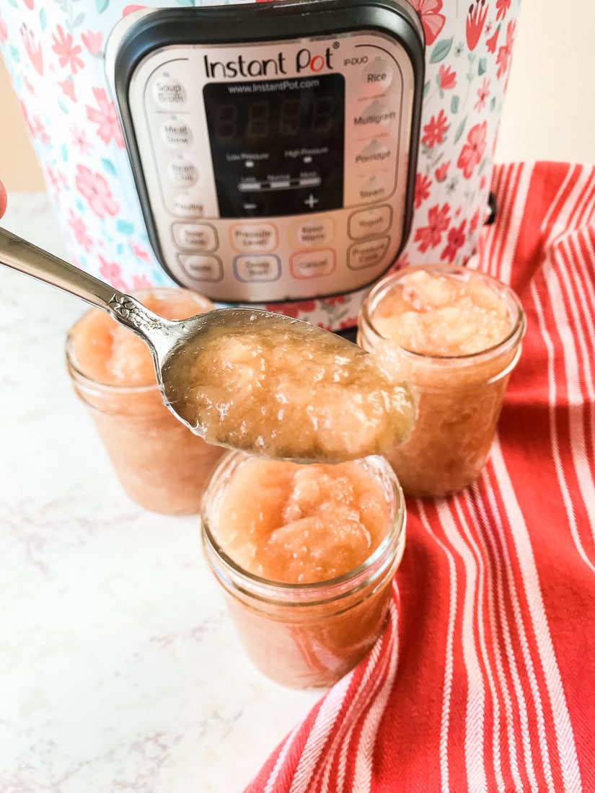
The jar rim at <314, 586> is at a depth of 38.2 cm.
Edge to edge, the digital display screen spans 6.5 cm.
The distance from the camera to the digital display screen is 42.5 cm.
To fit around the jar filled with applesauce at <303, 560>, the fingers should spread 7.8 cm.
Side to side, the width of the jar rim at <314, 586> is about 7.5 cm.
For the glass mason jar at <307, 609>, the width is 8.0 cm.
